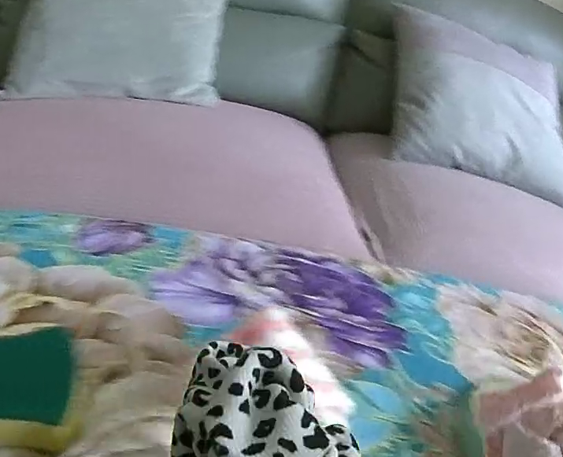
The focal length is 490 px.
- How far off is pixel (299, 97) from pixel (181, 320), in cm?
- I'd say 75.9cm.
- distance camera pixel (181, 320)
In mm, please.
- 341mm or so.
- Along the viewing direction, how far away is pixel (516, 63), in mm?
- The camera is 932mm from pixel (516, 63).
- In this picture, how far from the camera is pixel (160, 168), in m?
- Maybe 0.578m.
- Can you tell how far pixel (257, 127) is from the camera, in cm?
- It's 81.7cm away.
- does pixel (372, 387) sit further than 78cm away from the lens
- No.
